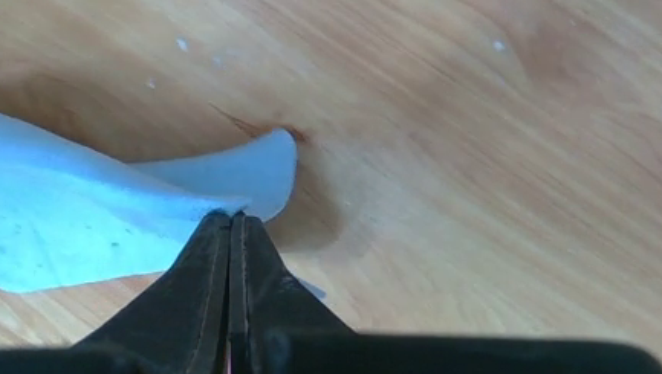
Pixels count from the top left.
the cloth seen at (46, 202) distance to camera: 20.2 centimeters
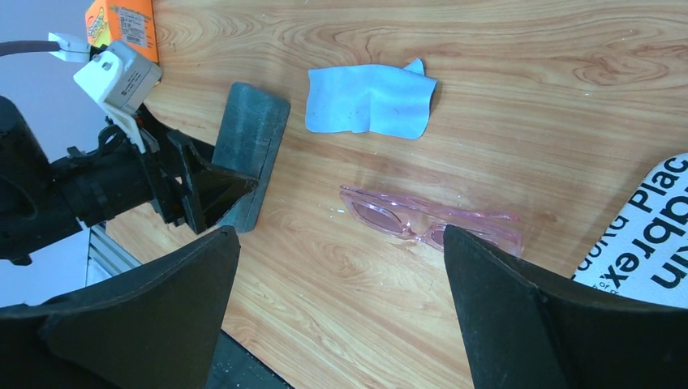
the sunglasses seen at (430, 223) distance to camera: 28.1 centimeters
